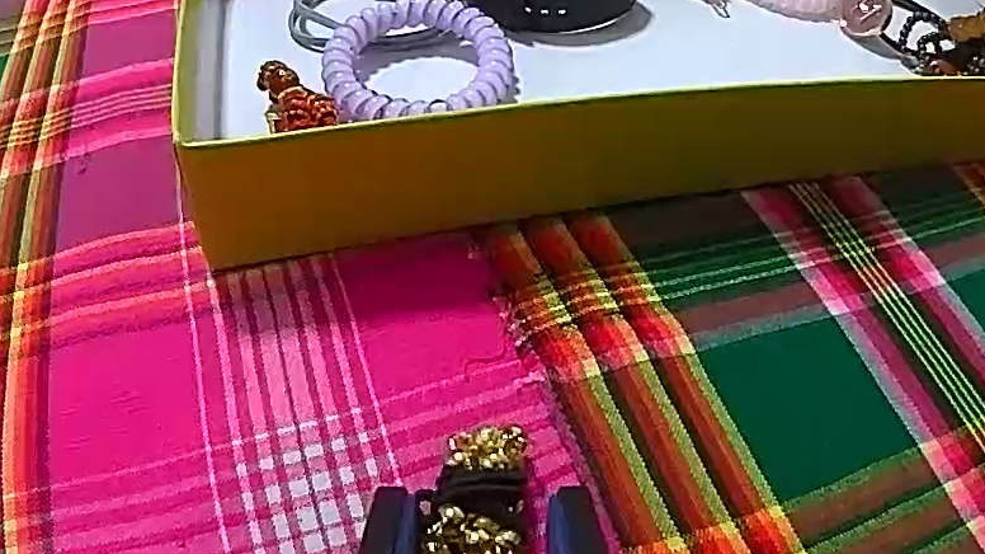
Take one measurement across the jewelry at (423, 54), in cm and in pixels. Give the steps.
Actual size ≈ 5.0 cm
Edge pixels: (322, 66), (507, 45)
Size in the image = √((507 - 322)² + (66 - 45)²) = 186 px
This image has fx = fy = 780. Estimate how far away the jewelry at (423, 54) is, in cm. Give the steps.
Depth = focal length · actual size / size in the image = 780 · 5.0 / 186 = 21.0 cm
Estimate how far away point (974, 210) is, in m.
0.191
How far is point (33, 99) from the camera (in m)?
0.207
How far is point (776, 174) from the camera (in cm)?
18.7
